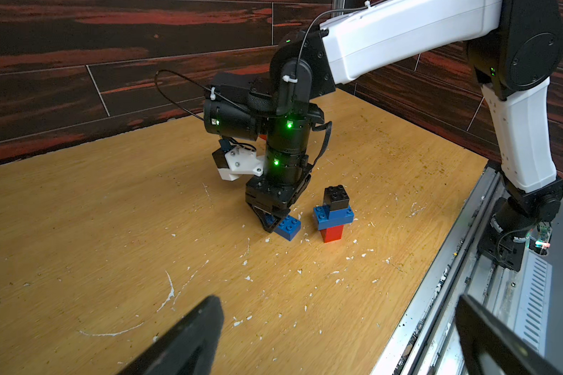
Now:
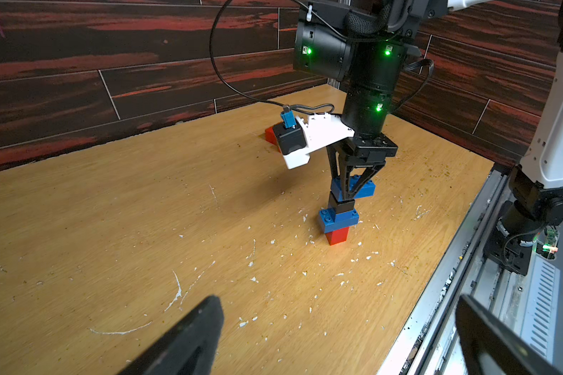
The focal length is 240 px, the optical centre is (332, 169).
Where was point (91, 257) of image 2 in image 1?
[80, 258]
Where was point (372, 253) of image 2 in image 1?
[368, 251]
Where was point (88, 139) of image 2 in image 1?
[76, 137]
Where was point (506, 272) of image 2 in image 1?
[500, 268]
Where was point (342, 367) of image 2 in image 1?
[337, 364]
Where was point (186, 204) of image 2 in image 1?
[179, 203]
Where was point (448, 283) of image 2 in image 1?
[442, 280]
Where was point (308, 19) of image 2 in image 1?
moved
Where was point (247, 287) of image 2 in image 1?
[242, 286]
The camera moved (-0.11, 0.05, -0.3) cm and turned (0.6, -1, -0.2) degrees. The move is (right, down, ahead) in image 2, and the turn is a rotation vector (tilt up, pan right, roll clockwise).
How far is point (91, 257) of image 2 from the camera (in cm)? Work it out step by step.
Same point in image 1: (80, 258)
Lens distortion: small, but non-square pixels can throw off triangulation
Depth ≈ 34.8 cm
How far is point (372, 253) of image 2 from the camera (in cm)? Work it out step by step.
Same point in image 1: (368, 251)
Lens distortion: small
Corrected for the turn = (368, 251) rotated by (-0.6, 1, 0.2) degrees = (372, 254)
Disparity in y = 254 - 253 = 1 px, too small to triangulate
Depth ≈ 42.0 cm
